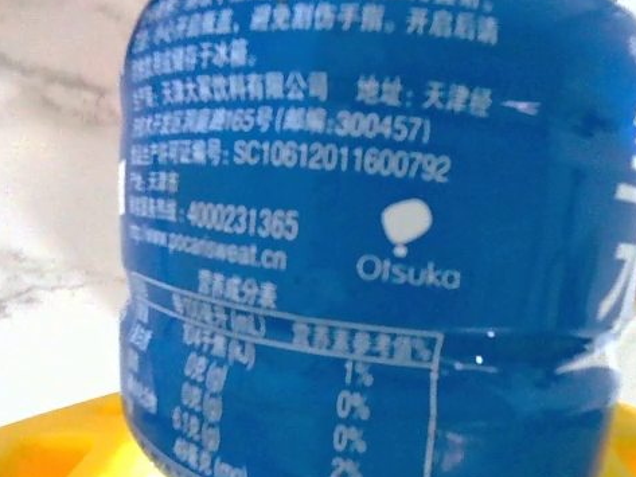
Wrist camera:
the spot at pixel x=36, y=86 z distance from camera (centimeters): 29.2
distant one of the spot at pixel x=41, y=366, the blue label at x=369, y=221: spot at pixel x=41, y=366
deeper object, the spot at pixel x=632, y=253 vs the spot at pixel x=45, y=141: spot at pixel x=45, y=141
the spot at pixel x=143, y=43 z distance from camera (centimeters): 6.9
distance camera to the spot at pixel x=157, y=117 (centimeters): 6.5
